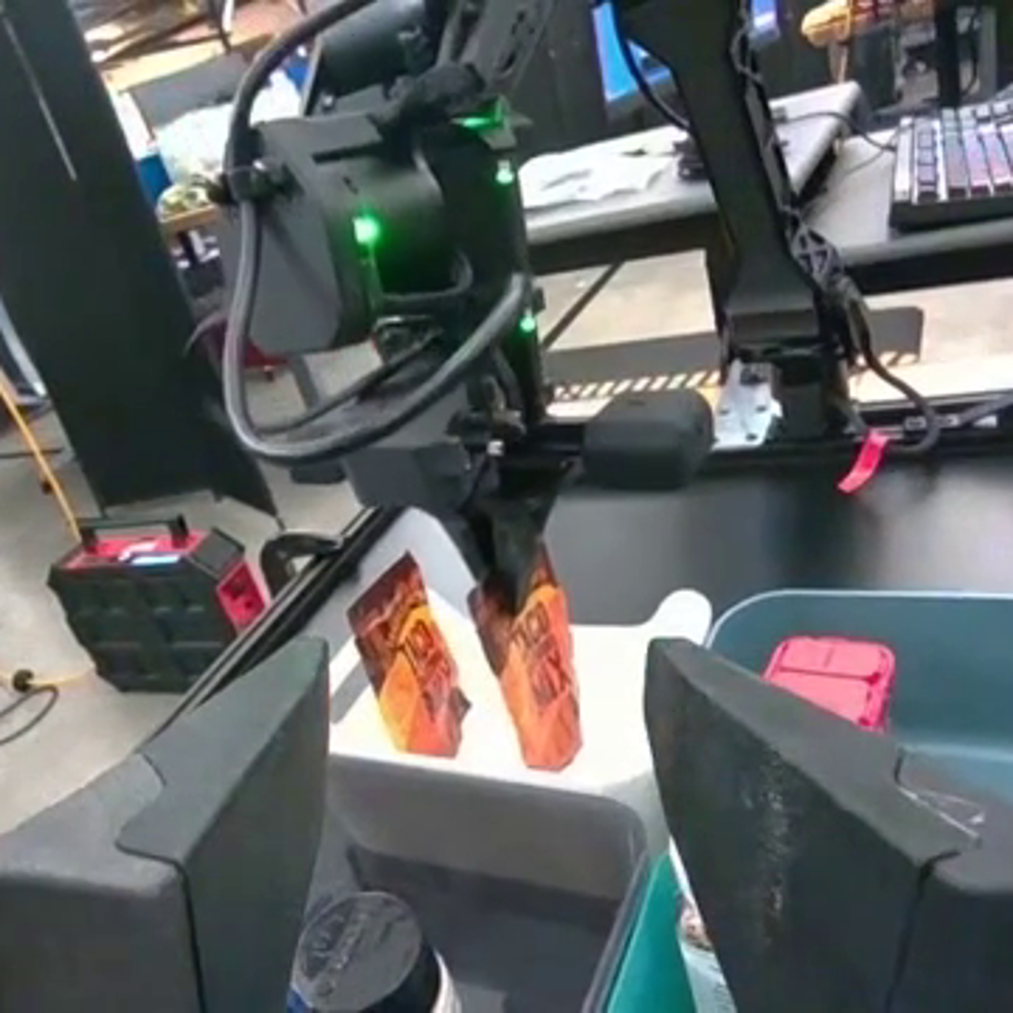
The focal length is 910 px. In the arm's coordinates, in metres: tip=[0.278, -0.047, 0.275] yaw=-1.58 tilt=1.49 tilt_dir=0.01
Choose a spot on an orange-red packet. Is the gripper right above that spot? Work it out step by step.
Orange-red packet: pixel (403, 645)
Going straight down, the gripper lands: below the image
Offset right in the image ≈ -0.060 m
Offset up in the image ≈ 0.321 m
Image right, in the arm's axes = (cos(yaw), sin(yaw)) = (cos(-1.58), sin(-1.58)) = (-0.009, -1.000)
Image up, in the arm's axes = (-sin(yaw), cos(yaw)) = (1.000, -0.009)
Move = offset right × image right + offset up × image up = -0.060 × (-0.009, -1.000) + 0.321 × (1.000, -0.009) = (0.322, 0.057) m
New position = tip + move = (0.278, -0.047) + (0.322, 0.057) = (0.600, 0.010) m
Distance to move = √(0.322² + 0.057²) = 0.327 m
Lined up (within 0.02 m)? 0.327 ≥ 0.02, so no
